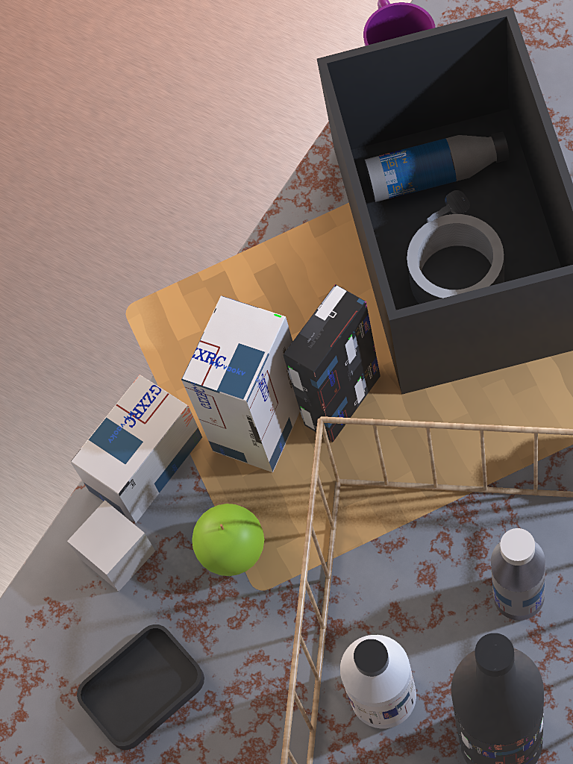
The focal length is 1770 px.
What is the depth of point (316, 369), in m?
1.614
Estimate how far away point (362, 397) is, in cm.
177.2
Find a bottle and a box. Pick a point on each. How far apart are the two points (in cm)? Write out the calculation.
Bottle: at (498, 704), depth ≈ 141.2 cm
Box: at (333, 360), depth ≈ 164.0 cm
Gap in the image plane ≈ 30.5 cm
Depth gap = 164.0 - 141.2 = 22.8 cm
Total distance = √(gap in the image plane² + depth gap²) = √(30.5² + 22.8²) = 38.1 cm
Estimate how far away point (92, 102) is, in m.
3.100
